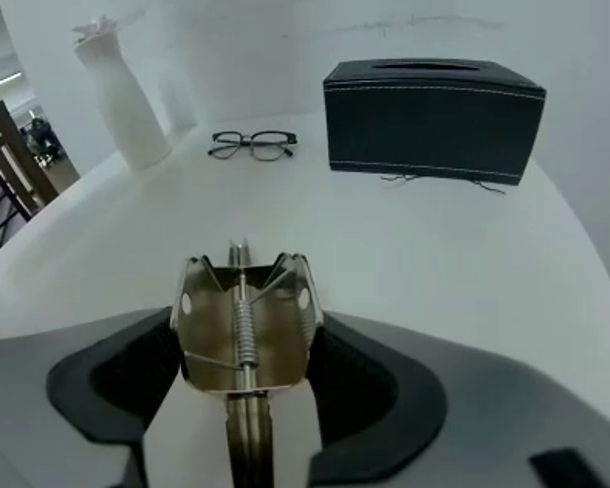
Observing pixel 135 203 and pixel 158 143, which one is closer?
pixel 135 203

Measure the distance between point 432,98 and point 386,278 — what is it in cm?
14.6

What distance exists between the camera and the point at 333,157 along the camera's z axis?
23.4 centimetres

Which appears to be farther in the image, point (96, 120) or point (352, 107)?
point (96, 120)

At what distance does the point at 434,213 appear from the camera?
7.63 inches

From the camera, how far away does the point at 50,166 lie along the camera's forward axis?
3.218m

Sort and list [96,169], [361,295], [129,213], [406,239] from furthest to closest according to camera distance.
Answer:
[96,169] → [129,213] → [406,239] → [361,295]

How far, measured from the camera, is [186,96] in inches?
14.98

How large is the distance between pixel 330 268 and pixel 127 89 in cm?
38.2

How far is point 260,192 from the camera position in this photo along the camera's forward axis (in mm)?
238

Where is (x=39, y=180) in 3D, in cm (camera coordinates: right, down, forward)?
(-214.2, -42.1, 108.0)

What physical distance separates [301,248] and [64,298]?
0.791 feet

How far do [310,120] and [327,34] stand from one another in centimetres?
14.0

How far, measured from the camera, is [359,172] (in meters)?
0.241

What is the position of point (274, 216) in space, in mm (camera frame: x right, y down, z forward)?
(-27, -25, 213)

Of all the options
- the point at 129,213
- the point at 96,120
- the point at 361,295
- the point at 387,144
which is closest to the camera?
the point at 361,295

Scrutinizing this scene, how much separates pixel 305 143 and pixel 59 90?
2.923 ft

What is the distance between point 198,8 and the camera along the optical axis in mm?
249

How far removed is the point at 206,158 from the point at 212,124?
16.0 cm

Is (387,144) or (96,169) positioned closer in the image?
(387,144)

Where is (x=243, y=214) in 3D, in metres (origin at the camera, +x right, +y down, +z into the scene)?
(-0.058, -0.028, 0.219)

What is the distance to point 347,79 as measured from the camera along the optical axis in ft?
0.563

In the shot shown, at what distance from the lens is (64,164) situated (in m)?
3.061
